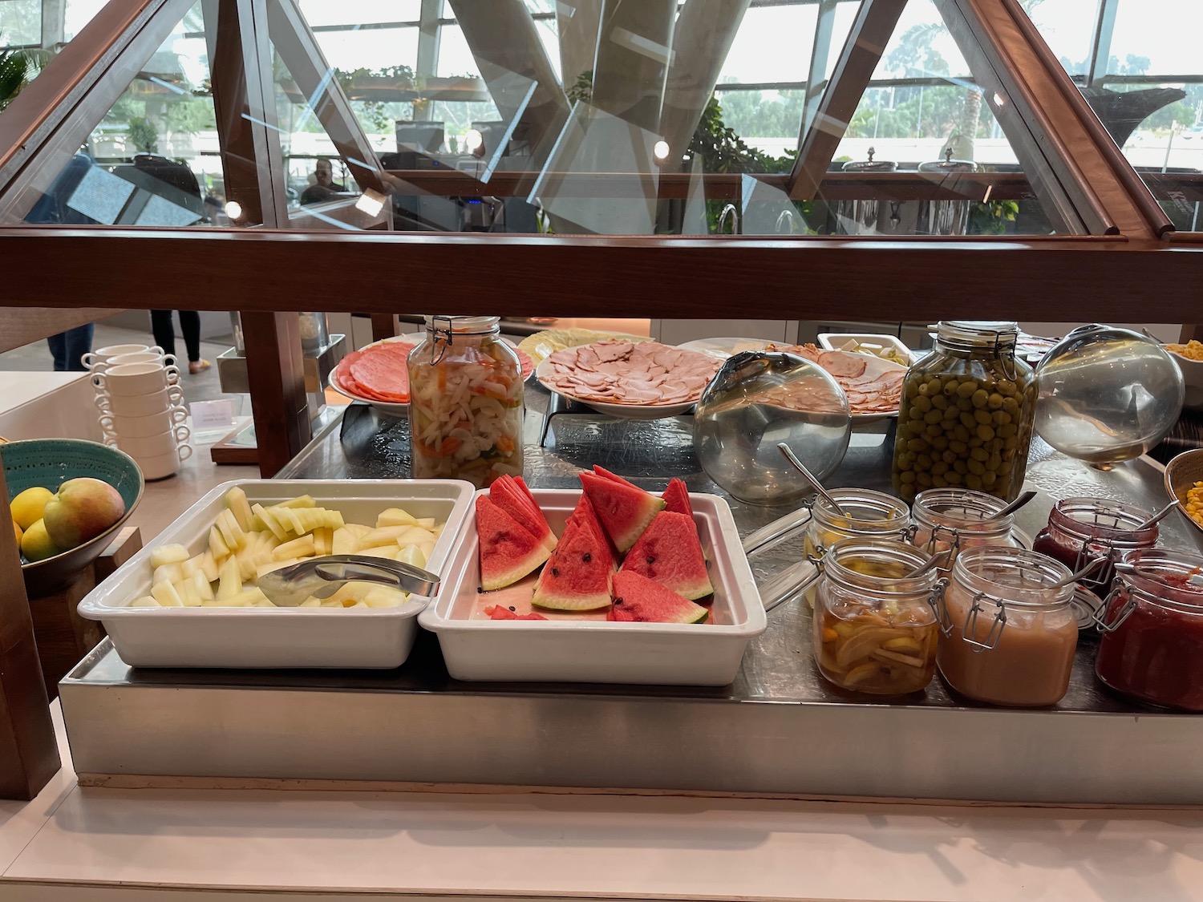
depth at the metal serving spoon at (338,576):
91.2 cm
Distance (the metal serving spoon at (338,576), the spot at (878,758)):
52.2 cm
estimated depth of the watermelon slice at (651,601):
91.7 cm
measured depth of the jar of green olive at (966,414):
111.4 cm
